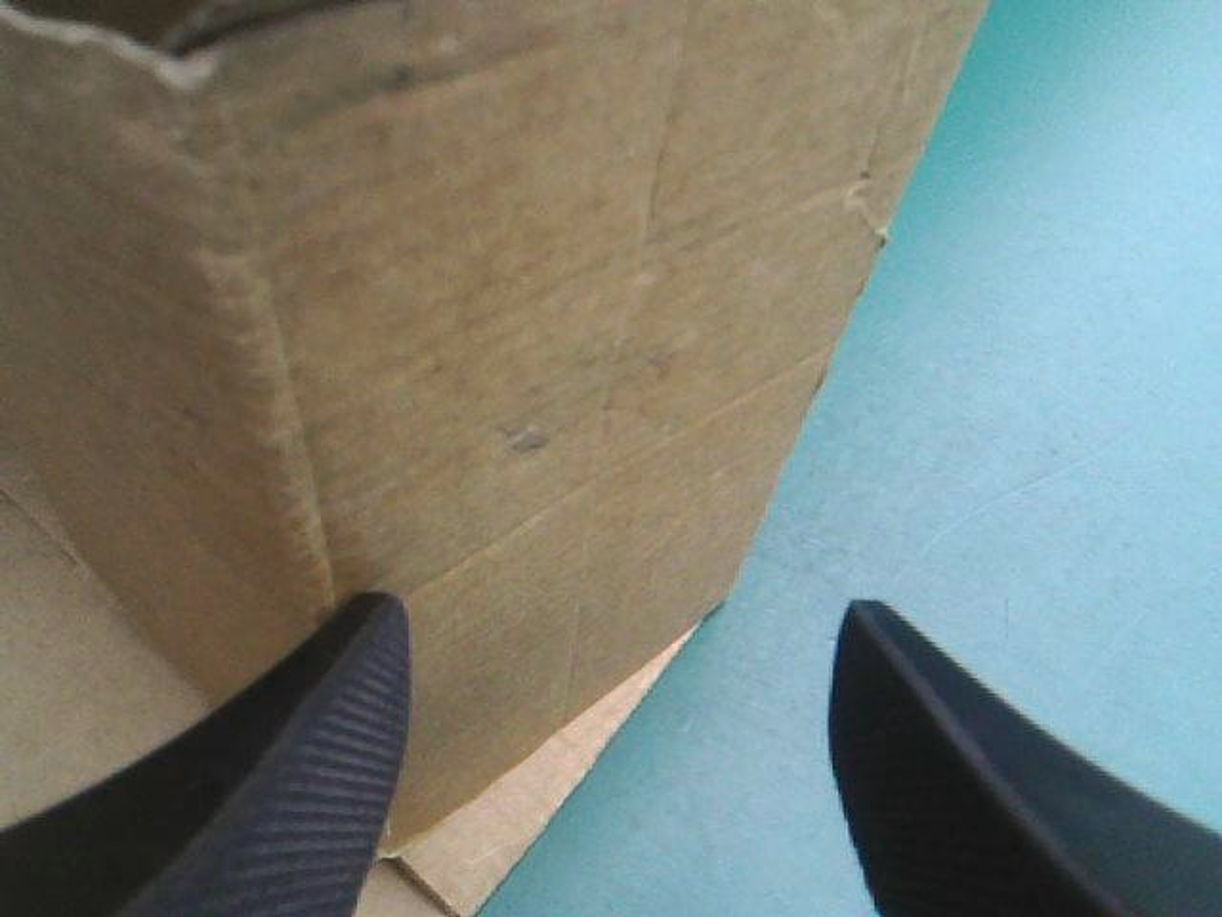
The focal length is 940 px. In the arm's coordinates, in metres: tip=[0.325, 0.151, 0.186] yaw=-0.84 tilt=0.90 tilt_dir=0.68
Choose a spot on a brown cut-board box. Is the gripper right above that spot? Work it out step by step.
Brown cut-board box: pixel (443, 304)
Where the gripper would land: (575, 803)
Error right in the picture ≈ -0.022 m
Error up in the picture ≈ 0.022 m
Picture right, in the arm's axes = (cos(yaw), sin(yaw)) = (cos(-0.84), sin(-0.84)) = (0.667, -0.745)
Picture up, in the arm's axes = (-sin(yaw), cos(yaw)) = (0.745, 0.667)
Move = error right · picture right + error up · picture up = -0.022 · (0.667, -0.745) + 0.022 · (0.745, 0.667) = (0.002, 0.031) m
New position = tip + move = (0.325, 0.151) + (0.002, 0.031) = (0.327, 0.182) m
Length of the move = √(0.002² + 0.031²) = 0.031 m
Lined up (within 0.02 m)? 0.031 ≥ 0.02, so no
